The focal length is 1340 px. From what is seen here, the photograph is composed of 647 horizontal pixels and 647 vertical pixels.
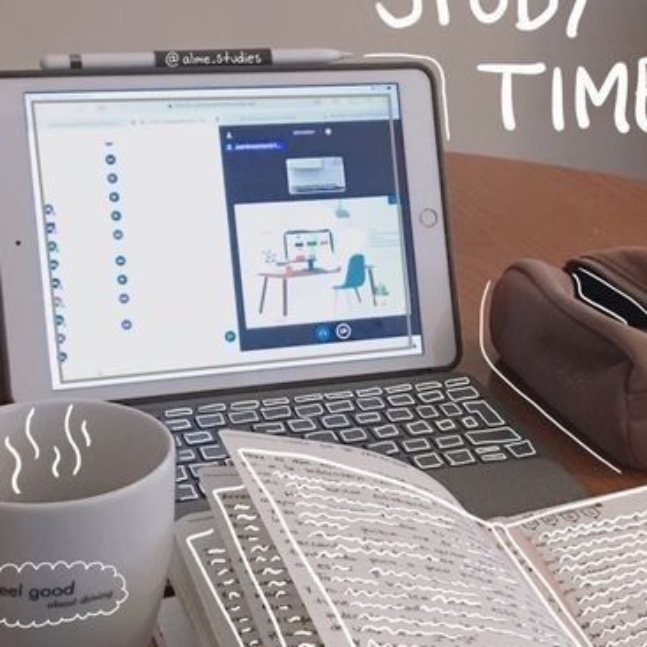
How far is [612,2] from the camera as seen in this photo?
1.98 m

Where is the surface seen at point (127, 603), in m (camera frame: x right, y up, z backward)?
(-0.07, -0.10, -0.49)

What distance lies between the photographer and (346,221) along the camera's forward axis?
31.6 inches

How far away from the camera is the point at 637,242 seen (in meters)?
1.09

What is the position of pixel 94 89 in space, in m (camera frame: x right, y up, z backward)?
(-0.13, 0.13, -0.77)

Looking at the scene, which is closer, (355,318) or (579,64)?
(355,318)

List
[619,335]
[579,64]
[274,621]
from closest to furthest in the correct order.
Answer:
[274,621] → [619,335] → [579,64]

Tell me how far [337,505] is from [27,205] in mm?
301

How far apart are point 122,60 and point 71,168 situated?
0.07 metres

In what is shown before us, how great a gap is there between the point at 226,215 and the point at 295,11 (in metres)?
1.16

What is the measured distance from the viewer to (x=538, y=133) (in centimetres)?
204

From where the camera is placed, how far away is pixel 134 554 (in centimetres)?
48

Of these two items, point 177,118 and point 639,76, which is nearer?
point 177,118

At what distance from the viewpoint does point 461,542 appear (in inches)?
21.7

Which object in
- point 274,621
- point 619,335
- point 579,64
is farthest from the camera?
point 579,64

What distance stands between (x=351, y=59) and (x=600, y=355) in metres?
0.24

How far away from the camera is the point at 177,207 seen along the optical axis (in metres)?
0.77

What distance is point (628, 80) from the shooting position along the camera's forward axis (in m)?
2.03

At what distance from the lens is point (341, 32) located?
1901 millimetres

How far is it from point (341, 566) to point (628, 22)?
1.67 metres

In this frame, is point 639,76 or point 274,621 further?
point 639,76

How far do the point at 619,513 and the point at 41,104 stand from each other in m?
0.39

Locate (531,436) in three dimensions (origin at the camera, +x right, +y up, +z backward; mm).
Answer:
(117, -63, -747)
